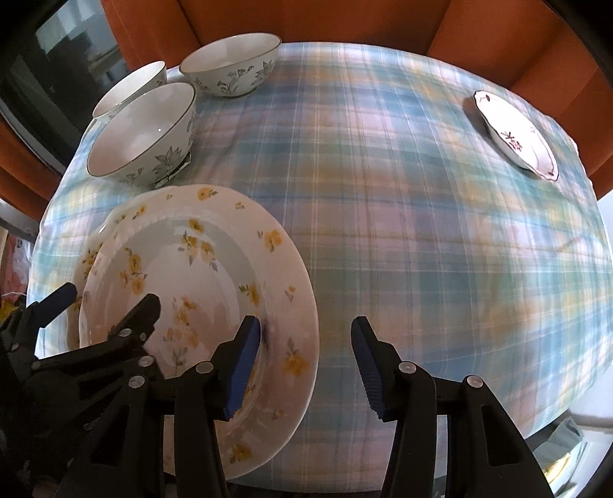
Looking through the camera, the spot at pixel (395, 177) is about 20 cm away.
The Euclidean distance from the spot at pixel (485, 323) to the spot at pixel (449, 336) measures 4 cm.
The estimated depth of the spot at pixel (356, 221) from the camera is 19 cm.
From the camera's viewpoint, the closer of the spot at pixel (449, 336) and the spot at pixel (280, 347) is the spot at pixel (280, 347).
The spot at pixel (384, 327) and the spot at pixel (356, 221) are 9 cm apart.
